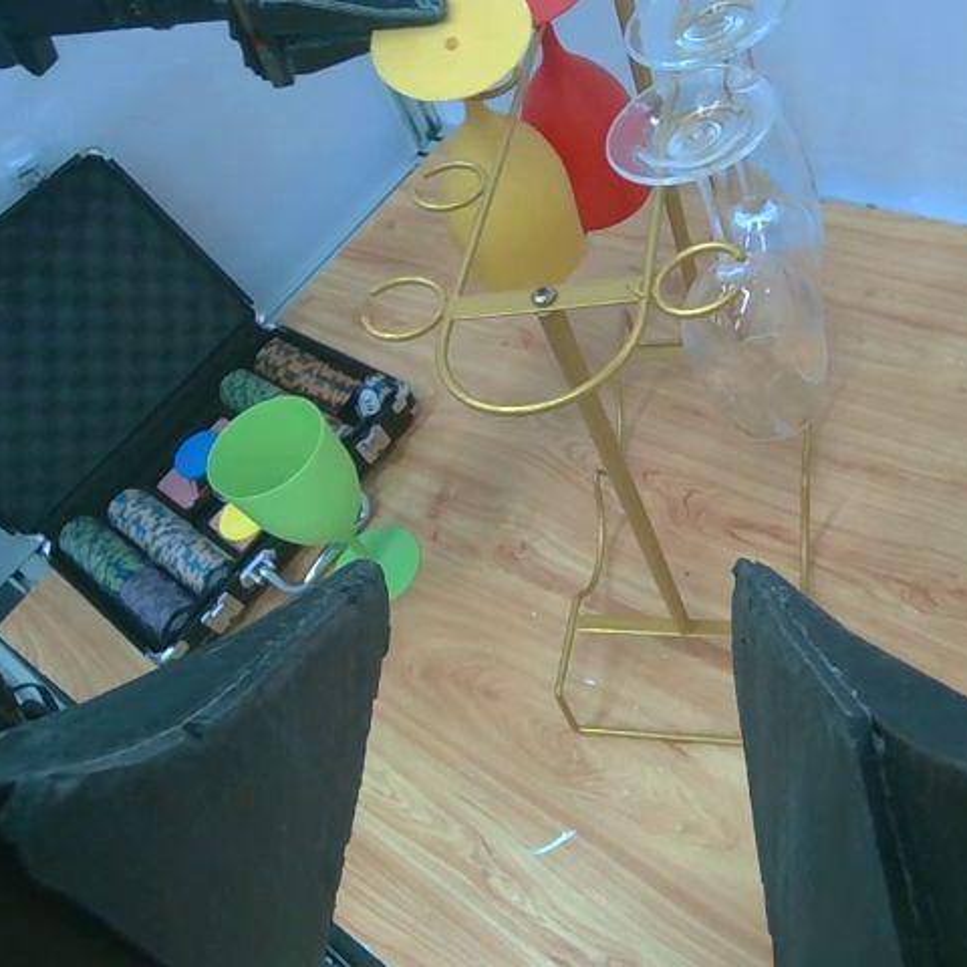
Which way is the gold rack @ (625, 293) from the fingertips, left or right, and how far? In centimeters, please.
2.0 cm right

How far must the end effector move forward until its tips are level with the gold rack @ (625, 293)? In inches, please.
6.4 in

